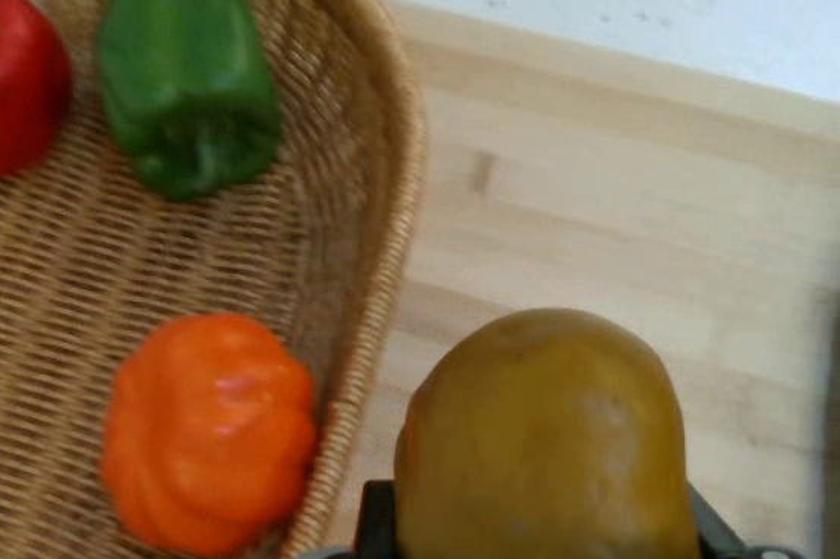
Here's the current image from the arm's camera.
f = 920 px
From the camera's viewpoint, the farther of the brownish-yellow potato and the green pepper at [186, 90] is the green pepper.
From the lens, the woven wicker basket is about 30.2cm away.
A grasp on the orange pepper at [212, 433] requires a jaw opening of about 7.3cm.
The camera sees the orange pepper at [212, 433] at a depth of 28.8cm.
